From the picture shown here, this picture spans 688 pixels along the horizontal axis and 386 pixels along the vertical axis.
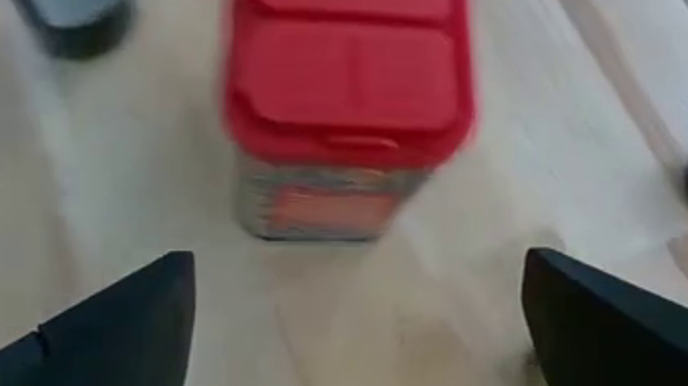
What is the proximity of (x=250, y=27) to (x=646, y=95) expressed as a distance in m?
0.15

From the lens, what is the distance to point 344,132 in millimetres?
110

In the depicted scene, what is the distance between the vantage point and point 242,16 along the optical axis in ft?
0.37

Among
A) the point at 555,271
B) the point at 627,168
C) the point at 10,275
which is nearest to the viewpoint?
the point at 555,271

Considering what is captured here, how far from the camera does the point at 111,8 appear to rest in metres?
0.18

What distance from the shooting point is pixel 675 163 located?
207mm

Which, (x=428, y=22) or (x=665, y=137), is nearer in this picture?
(x=428, y=22)

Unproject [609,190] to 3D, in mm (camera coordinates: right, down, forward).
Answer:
(84, -1, 201)

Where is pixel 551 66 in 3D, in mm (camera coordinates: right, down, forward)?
(69, -42, 211)

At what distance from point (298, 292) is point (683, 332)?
0.12m

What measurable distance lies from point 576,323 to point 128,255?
5.04 inches

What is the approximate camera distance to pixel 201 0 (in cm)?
20.3

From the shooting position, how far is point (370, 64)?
113mm

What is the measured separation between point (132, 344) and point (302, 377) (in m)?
0.10

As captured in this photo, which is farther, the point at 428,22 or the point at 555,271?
the point at 428,22

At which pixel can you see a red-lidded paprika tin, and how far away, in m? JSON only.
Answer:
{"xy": [348, 33], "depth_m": 0.115}

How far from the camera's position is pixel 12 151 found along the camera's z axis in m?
0.18

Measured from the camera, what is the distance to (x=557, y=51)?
213 mm
